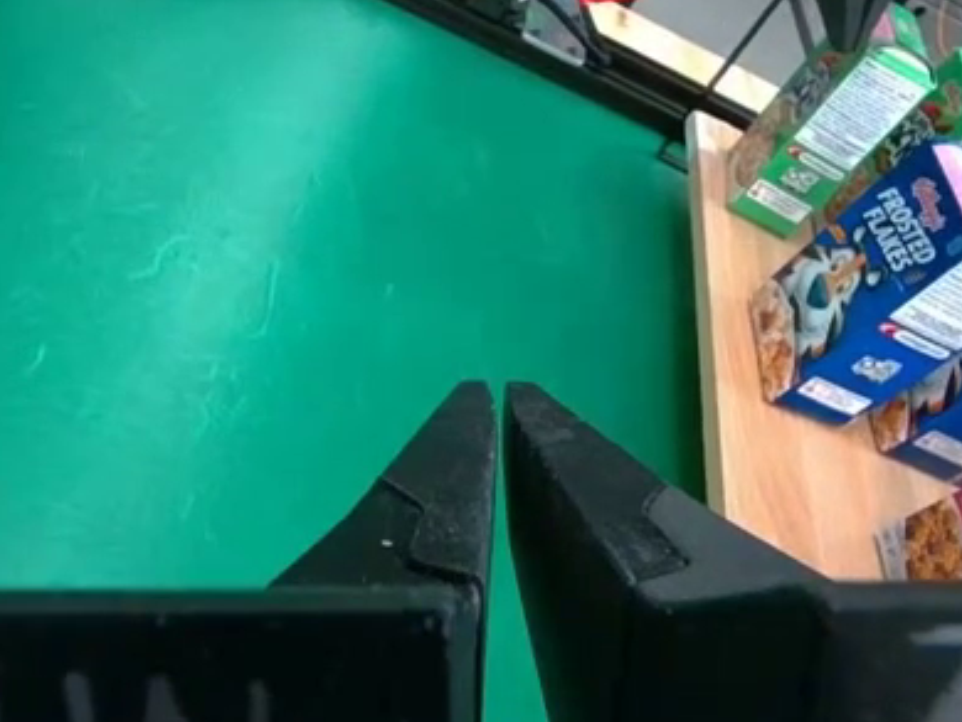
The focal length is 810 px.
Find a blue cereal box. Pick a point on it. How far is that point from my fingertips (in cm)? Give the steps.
Where the fingertips would meet: pixel (512, 427), depth ≈ 10.9 cm
Blue cereal box: pixel (916, 272), depth ≈ 32.4 cm
Ahead = object depth - fingertip depth = 32.4 - 10.9 = 21.5 cm
Right of the fingertips ≈ 18.5 cm
Down from the fingertips ≈ -2.6 cm
Total distance = √(ahead² + right² + down²) = √(21.5² + 18.5² + (-2.6)²) = 28.5 cm
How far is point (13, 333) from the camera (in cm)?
30.7
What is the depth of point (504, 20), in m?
0.58
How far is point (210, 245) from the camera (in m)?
0.37
